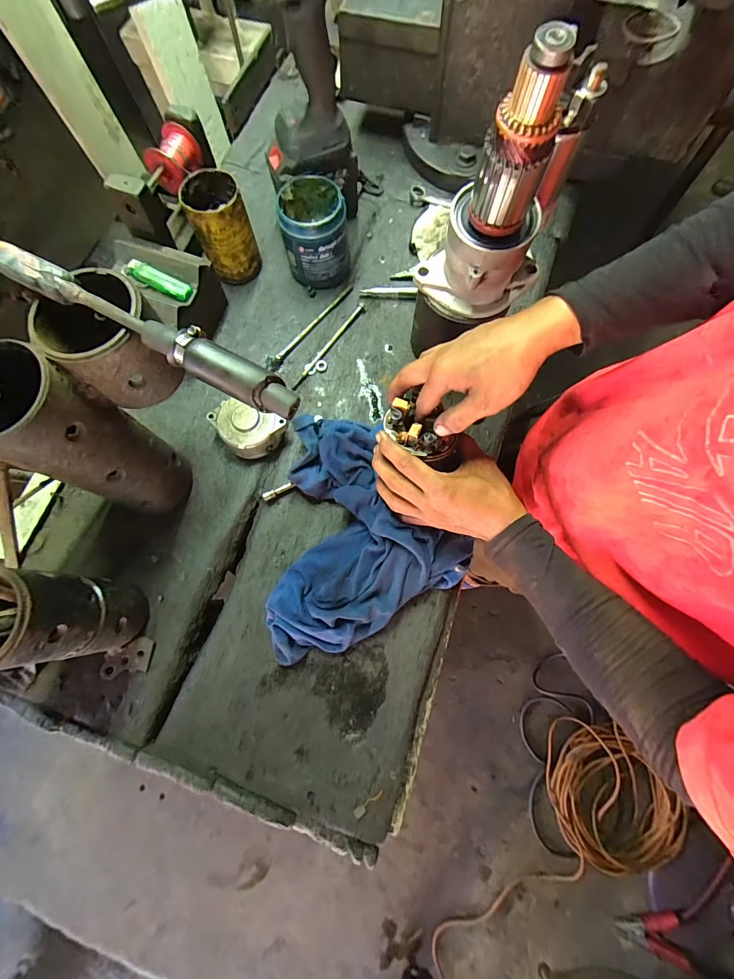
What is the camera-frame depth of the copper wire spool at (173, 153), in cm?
49.2
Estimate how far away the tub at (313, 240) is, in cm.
53.4
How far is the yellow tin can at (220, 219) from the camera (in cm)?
53.0
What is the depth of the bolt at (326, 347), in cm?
54.1
